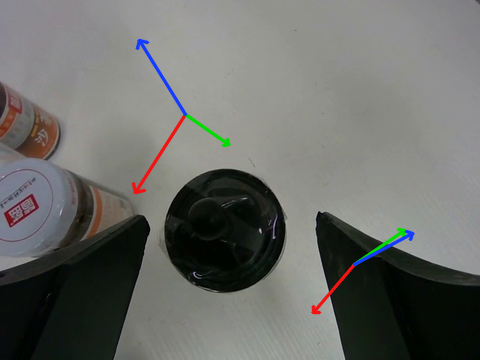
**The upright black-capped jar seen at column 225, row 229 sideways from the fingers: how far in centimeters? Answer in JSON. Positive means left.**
{"left_cm": 0.2}

